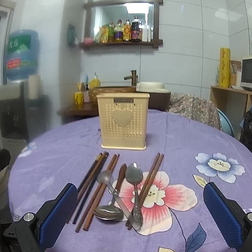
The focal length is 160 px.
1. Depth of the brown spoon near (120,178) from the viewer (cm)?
31.1cm
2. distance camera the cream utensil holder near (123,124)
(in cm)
42.4cm
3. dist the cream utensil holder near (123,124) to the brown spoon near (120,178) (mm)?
166mm
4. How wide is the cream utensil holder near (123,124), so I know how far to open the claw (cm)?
12.9cm
